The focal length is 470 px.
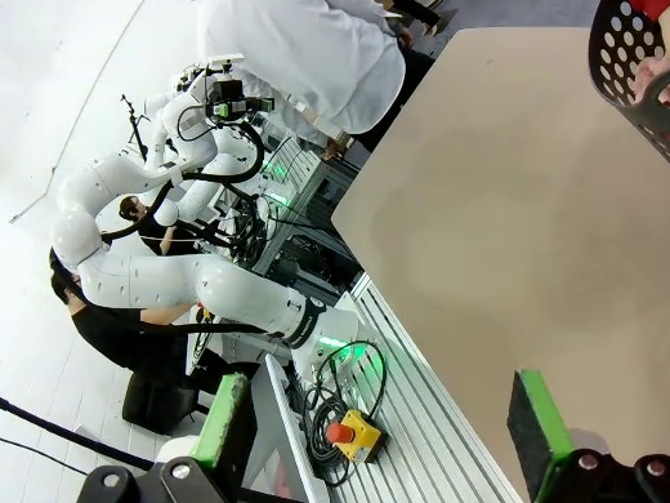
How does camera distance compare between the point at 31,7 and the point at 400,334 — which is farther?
the point at 31,7

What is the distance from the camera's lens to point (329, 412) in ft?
3.392

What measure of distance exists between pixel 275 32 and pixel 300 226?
1080 mm

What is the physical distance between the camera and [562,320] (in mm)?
482

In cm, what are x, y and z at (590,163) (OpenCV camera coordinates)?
(33.3, -11.8, 54.1)

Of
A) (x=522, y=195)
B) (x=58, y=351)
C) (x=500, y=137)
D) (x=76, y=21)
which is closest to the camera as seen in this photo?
(x=522, y=195)

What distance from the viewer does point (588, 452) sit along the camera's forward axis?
0.088 meters

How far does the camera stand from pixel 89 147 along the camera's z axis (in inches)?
137.42

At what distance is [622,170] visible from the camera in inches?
19.24

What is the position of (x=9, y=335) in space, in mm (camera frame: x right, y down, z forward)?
(-2177, 546, 2546)

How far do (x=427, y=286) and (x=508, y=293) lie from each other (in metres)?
0.172

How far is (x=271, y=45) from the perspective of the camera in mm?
1286

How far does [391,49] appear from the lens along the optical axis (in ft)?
4.438

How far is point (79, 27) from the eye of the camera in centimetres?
304.6

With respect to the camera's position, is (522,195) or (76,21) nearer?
(522,195)

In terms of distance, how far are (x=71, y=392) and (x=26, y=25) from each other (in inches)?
113.00

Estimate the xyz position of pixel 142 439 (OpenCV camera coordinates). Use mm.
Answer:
(-1313, 1249, 2791)

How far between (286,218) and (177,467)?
2064 millimetres

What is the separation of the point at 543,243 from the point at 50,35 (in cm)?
395.4

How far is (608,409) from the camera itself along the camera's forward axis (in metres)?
0.381

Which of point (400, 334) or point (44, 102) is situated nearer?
point (400, 334)

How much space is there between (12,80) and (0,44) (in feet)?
1.132

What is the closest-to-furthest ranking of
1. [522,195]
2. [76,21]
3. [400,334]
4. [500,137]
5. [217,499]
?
[217,499] → [522,195] → [500,137] → [400,334] → [76,21]
